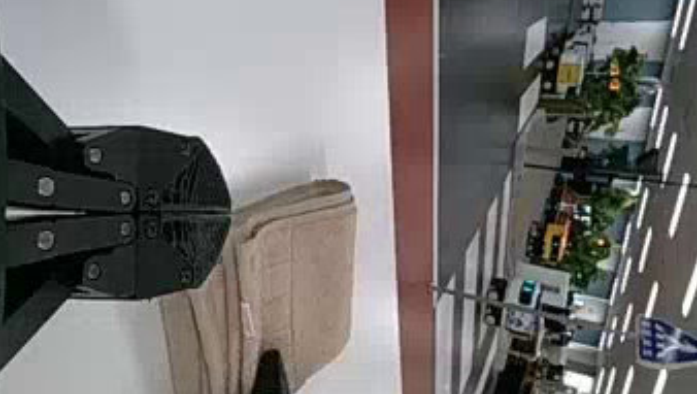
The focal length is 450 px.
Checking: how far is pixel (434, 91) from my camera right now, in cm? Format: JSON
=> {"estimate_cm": 310.6}
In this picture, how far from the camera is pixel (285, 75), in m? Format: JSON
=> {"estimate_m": 0.397}
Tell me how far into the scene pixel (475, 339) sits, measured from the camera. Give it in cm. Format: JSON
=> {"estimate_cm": 588.7}
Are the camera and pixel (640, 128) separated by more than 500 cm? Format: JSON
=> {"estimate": true}
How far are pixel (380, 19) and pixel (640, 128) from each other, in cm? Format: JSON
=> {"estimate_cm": 1417.3}
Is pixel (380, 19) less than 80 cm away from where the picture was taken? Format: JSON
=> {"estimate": true}
